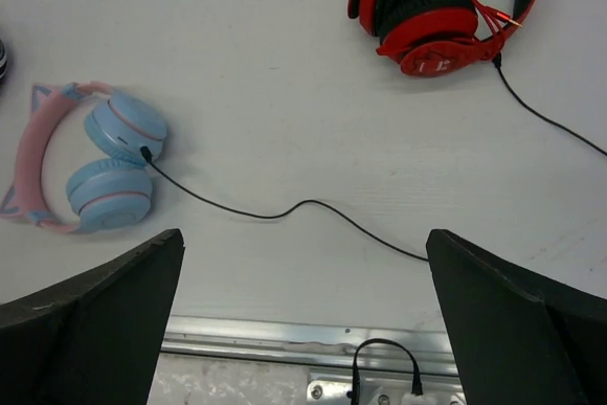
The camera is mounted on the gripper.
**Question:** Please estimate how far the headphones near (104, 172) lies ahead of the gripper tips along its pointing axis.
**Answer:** 18.6 cm

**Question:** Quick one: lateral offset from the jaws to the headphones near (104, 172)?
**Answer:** 19.7 cm to the left

